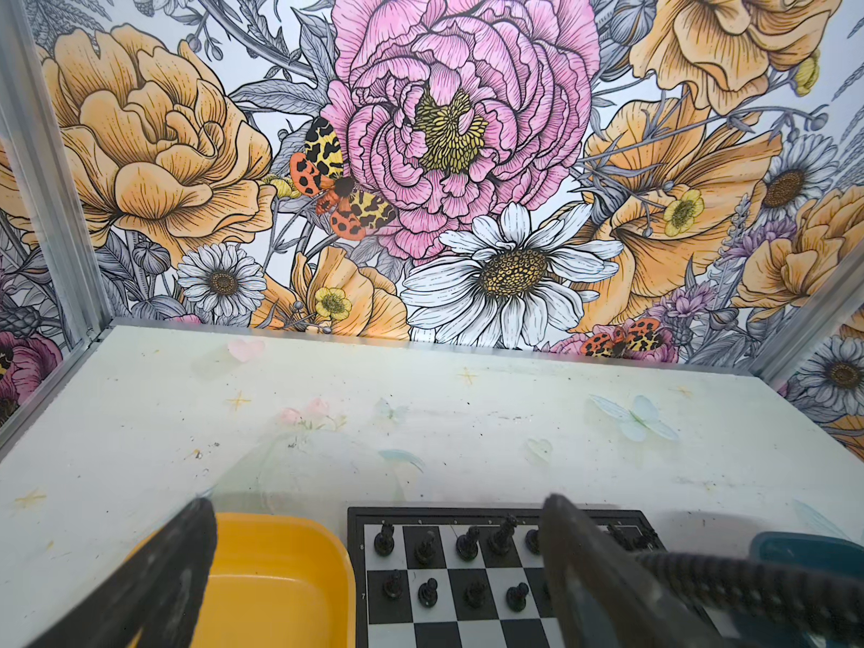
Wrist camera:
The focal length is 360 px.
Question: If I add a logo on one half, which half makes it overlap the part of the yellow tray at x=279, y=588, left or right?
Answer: Left.

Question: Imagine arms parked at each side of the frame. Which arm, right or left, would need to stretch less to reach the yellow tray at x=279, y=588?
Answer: Left.

